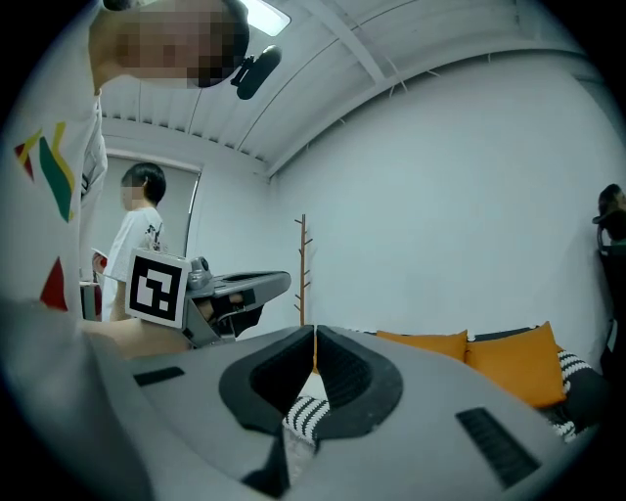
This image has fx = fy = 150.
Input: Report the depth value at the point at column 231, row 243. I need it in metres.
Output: 1.637 metres
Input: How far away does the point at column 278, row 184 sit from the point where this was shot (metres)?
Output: 2.096 metres
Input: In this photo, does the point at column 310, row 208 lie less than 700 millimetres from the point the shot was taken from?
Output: No
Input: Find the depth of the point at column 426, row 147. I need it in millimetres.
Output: 771 millimetres
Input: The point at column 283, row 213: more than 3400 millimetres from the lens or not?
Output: No
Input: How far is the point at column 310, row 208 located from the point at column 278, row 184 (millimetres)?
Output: 929 millimetres
